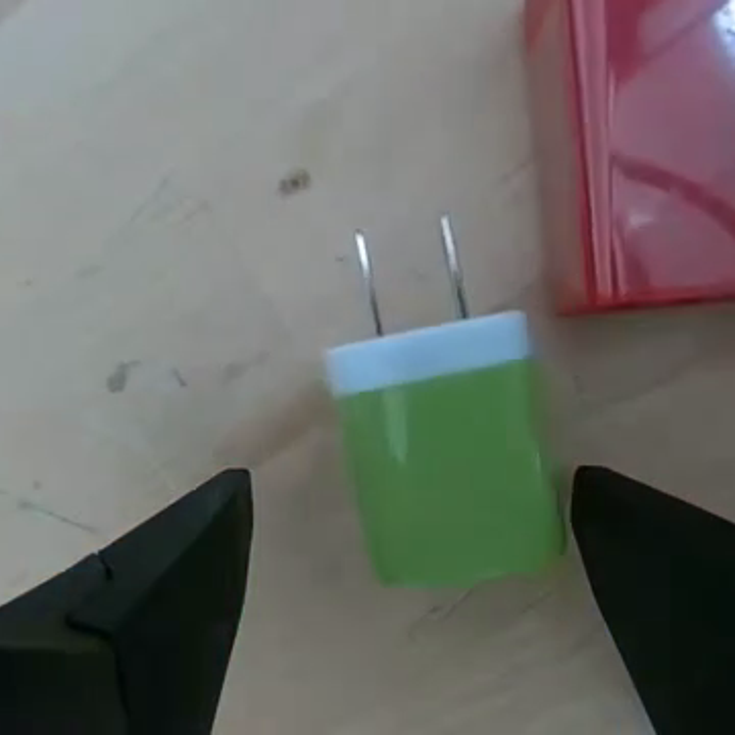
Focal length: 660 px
Q1. Discarding the one that sits lower in the picture, which of the green charger or the red block at x=721, y=141 is kept?
A1. the red block

Q2. Suppose a toss meant for the green charger hit the red block at x=721, y=141 instead. Did it go wide to the right or left of the target, as seen by the camera?
A2. right

Q3. If the red block at x=721, y=141 were knocked directly away from the green charger, would it slide toward the left or right edge of the picture?
A3. right

